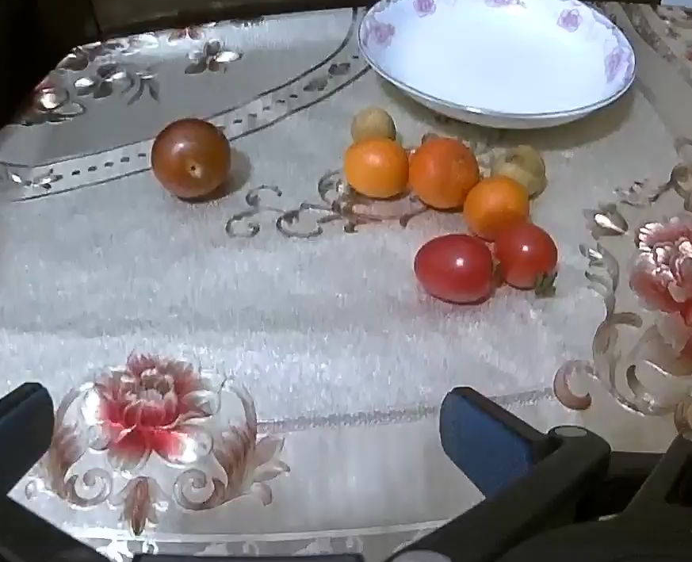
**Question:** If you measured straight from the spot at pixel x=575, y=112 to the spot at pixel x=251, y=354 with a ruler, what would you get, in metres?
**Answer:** roughly 0.208 m

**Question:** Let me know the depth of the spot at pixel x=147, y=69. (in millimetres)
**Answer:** roughly 398 mm

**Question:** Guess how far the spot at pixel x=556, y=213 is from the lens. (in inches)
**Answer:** roughly 11.5 in

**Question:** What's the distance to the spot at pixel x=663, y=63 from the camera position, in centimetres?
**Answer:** roughly 38.3 cm

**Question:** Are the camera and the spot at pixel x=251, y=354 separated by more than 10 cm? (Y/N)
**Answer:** Y

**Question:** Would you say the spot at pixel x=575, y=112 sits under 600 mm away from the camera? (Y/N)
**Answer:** Y

